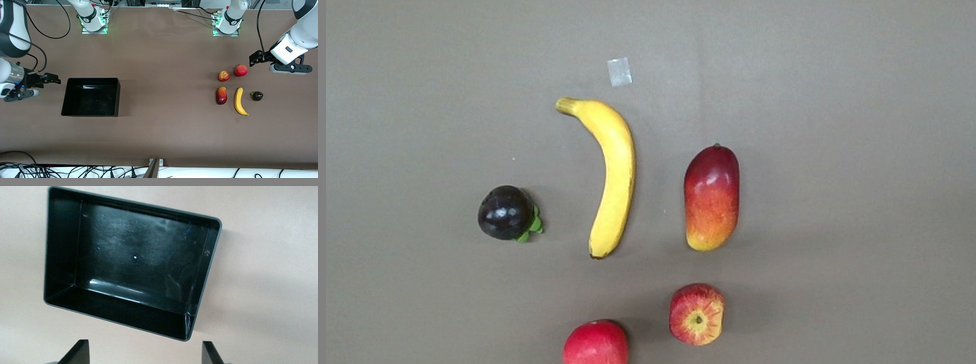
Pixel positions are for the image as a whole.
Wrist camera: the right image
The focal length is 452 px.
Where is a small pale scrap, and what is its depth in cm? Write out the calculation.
Location: (620, 71)
Opposite edges: (616, 58), (622, 85)
Apparent span = √((622 - 616)² + (85 - 58)²) = 28 px
Physical span ≈ 3.1 cm
Depth = focal length × physical span / apparent span = 452 × 3.1 / 28 = 50.0 cm
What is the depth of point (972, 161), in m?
0.54
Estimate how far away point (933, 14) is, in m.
0.51
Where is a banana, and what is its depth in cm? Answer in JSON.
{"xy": [613, 172], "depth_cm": 50.6}
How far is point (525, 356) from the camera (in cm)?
58.1
